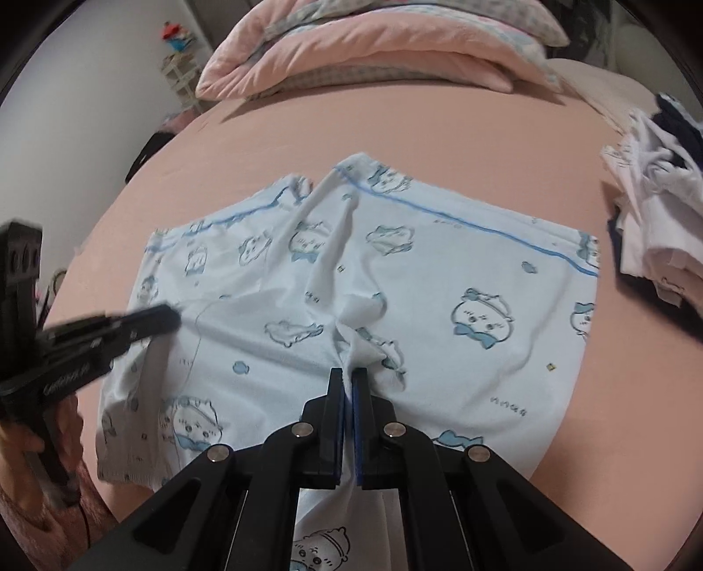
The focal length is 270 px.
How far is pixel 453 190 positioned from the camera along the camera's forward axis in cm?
23.4

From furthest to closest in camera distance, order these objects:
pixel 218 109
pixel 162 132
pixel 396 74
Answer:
pixel 162 132 > pixel 218 109 > pixel 396 74

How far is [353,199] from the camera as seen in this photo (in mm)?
229

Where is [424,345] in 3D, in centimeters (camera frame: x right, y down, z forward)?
(4.3, 2.7, 15.2)

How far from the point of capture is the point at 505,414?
0.128m

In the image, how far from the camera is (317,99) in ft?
1.654

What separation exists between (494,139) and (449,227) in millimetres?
204

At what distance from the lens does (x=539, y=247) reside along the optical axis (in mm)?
169

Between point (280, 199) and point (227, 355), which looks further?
point (280, 199)

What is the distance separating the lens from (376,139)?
32.2 centimetres

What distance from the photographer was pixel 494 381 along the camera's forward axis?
134mm

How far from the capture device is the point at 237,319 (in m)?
0.185

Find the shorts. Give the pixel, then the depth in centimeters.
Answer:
[440,281], 17.4 centimeters

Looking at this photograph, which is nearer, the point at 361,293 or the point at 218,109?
the point at 361,293

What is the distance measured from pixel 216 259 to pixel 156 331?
116mm

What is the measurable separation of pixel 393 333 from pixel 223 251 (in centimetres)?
19.3

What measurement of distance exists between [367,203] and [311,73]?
25.16 inches

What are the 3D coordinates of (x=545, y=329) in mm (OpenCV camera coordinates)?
(126, 19, 141)
